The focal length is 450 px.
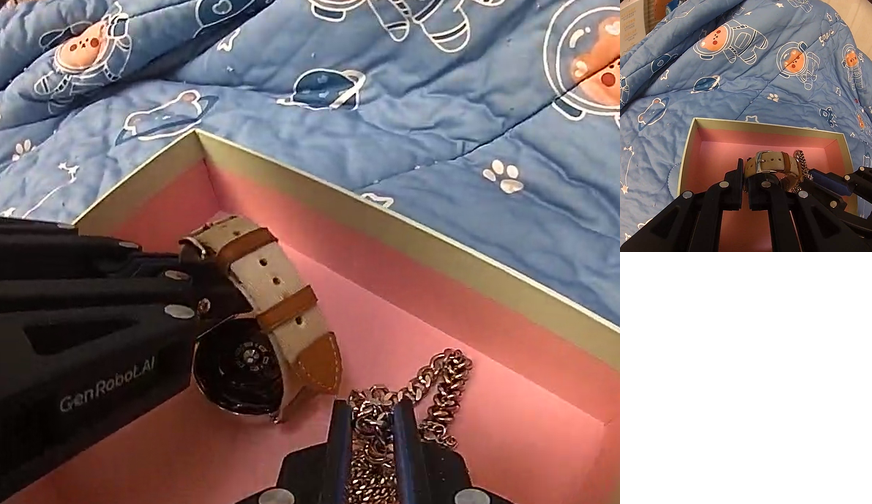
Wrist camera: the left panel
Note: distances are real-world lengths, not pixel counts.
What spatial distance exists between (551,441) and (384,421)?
0.060m

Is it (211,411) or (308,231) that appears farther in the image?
(308,231)

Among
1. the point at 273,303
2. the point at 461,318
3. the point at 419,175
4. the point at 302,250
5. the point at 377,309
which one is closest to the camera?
the point at 273,303

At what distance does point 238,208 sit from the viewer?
0.204 m

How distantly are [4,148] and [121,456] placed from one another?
0.836 ft

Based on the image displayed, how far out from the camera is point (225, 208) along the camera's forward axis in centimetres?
21.2

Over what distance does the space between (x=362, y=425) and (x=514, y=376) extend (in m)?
0.059

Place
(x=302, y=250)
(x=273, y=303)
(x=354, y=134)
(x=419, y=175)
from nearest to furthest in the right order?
1. (x=273, y=303)
2. (x=302, y=250)
3. (x=419, y=175)
4. (x=354, y=134)

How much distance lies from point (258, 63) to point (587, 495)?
28.2cm

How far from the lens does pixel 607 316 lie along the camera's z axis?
0.152 meters

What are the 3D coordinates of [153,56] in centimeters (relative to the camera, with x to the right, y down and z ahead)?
(-11.4, -14.0, 28.8)

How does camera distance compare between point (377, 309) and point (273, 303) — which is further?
point (377, 309)

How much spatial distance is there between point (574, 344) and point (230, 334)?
0.105 metres

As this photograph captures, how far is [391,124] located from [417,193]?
5.7 cm

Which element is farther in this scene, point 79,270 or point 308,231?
point 308,231

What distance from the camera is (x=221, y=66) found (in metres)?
0.283

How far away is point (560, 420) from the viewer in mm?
130

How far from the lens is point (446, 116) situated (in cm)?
22.5

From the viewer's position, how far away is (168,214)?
0.194m

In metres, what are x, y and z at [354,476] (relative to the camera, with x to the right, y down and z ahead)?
(0.012, 0.068, 0.125)

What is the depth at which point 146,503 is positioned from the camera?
0.134 m

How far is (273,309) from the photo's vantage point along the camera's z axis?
11.5 centimetres

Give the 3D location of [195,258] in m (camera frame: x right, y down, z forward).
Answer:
(-0.033, 0.002, 0.125)
